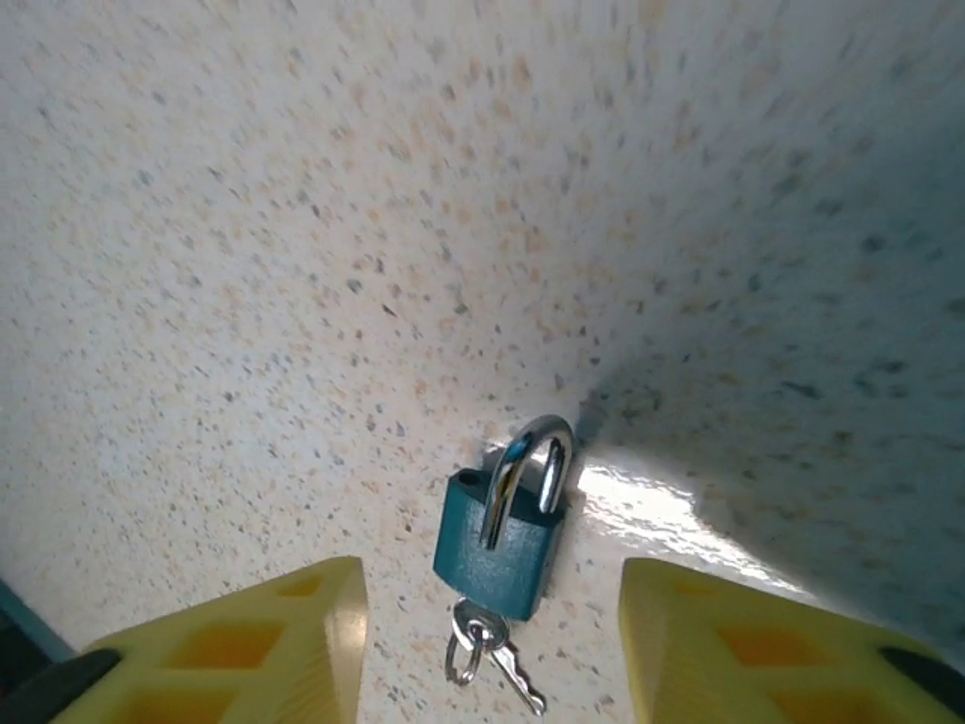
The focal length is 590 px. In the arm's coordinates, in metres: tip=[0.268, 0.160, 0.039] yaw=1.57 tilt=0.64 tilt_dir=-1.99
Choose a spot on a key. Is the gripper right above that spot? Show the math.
Key: pixel (511, 673)
Spot straight below the gripper: (570, 521)
Gap right in the picture ≈ -0.016 m
Gap up in the picture ≈ -0.045 m
Picture right, in the arm's axes = (cos(yaw), sin(yaw)) = (cos(1.57), sin(1.57)) = (0.001, 1.000)
Picture up, in the arm's axes = (-sin(yaw), cos(yaw)) = (-1.000, 0.001)
Move = gap right × picture right + gap up × picture up = -0.016 × (0.001, 1.000) + (-0.045) × (-1.000, 0.001) = (0.045, -0.016) m
Goal = tip + move = (0.268, 0.160) + (0.045, -0.016) = (0.313, 0.144) m
Length of the move = √(0.045² + (-0.016)²) = 0.048 m
Lined up (within 0.02 m)? 0.048 ≥ 0.02, so no
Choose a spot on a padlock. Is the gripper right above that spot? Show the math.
Padlock: pixel (501, 534)
Spot straight below the gripper: (570, 521)
Gap right in the picture ≈ -0.009 m
Gap up in the picture ≈ -0.001 m
Picture right, in the arm's axes = (cos(yaw), sin(yaw)) = (cos(1.57), sin(1.57)) = (0.001, 1.000)
Picture up, in the arm's axes = (-sin(yaw), cos(yaw)) = (-1.000, 0.001)
Move = gap right × picture right + gap up × picture up = -0.009 × (0.001, 1.000) + (-0.001) × (-1.000, 0.001) = (0.001, -0.009) m
Goal = tip + move = (0.268, 0.160) + (0.001, -0.009) = (0.269, 0.151) m
Length of the move = √(0.001² + (-0.009)²) = 0.009 m
Lined up (within 0.02 m)? 0.009 < 0.02, so yes
